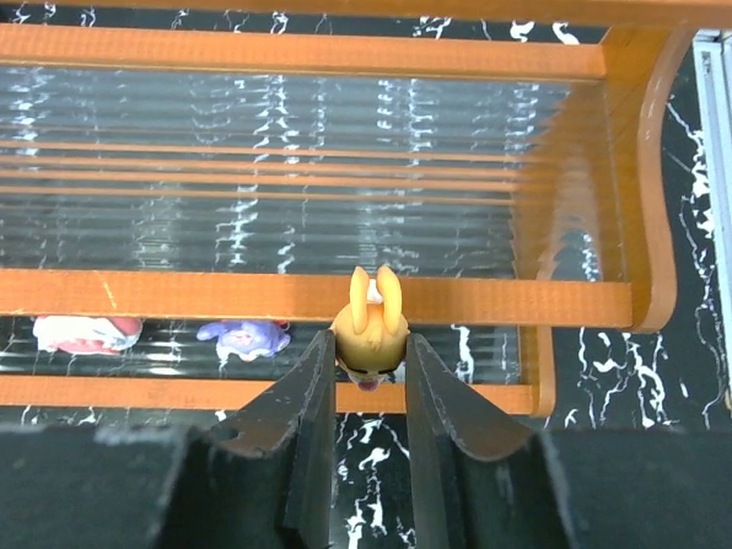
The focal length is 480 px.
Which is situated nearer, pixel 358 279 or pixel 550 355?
pixel 358 279

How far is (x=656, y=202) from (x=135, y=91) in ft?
1.29

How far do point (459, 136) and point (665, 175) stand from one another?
7.06 inches

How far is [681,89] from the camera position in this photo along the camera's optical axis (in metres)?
0.42

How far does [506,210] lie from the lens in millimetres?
385

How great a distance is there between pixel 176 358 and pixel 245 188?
141mm

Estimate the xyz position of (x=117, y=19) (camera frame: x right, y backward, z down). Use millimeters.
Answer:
(-218, -425, -224)

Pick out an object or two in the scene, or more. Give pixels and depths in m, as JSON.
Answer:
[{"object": "purple figurine", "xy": [247, 337], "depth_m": 0.284}, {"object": "pink-white figurine", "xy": [87, 333], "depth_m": 0.286}]

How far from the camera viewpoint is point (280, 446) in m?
0.07

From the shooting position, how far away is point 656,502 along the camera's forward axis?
3.0cm

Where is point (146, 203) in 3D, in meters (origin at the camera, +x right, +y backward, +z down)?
(-0.173, -0.383, -0.056)

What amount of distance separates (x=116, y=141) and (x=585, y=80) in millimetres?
349

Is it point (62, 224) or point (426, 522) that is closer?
point (426, 522)

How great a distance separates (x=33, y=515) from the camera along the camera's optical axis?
1.22 inches

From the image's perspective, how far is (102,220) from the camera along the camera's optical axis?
380mm

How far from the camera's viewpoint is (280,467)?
0.198ft

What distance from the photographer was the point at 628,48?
8.52 inches

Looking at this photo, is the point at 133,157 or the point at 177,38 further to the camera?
the point at 133,157
